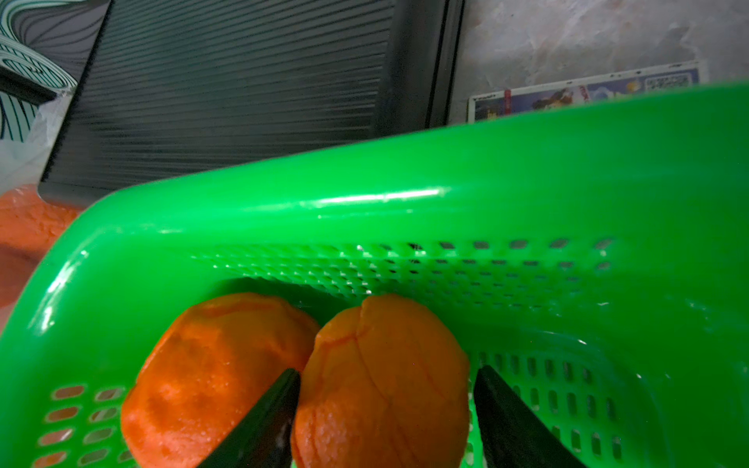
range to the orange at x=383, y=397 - 0.073 m
